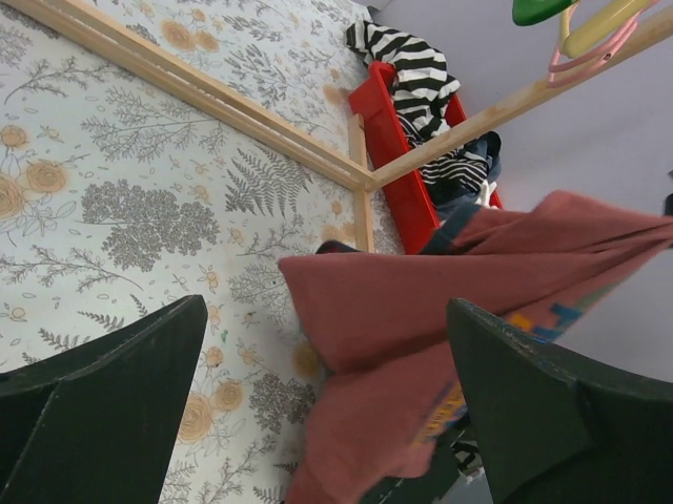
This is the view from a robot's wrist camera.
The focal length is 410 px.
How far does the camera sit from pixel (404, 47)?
Approximately 71.1 cm
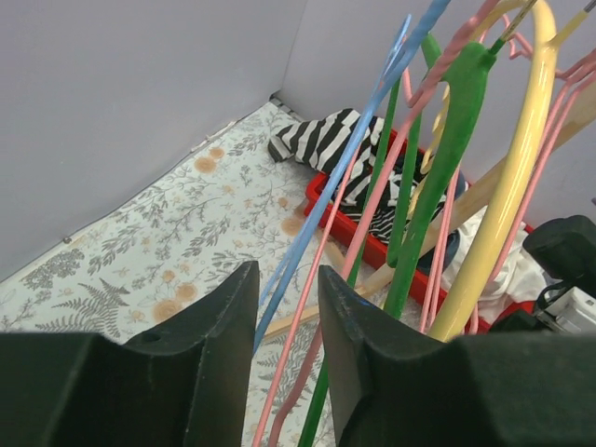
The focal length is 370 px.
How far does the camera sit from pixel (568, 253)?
Approximately 40.4 cm
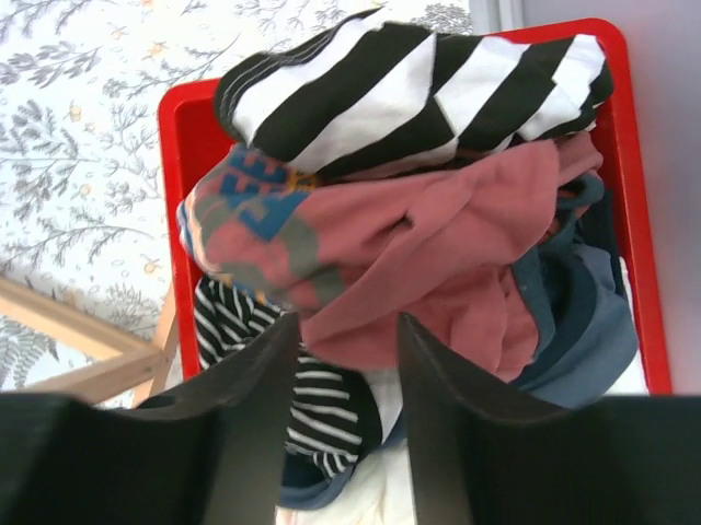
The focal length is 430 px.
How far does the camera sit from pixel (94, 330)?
Approximately 33.3 cm
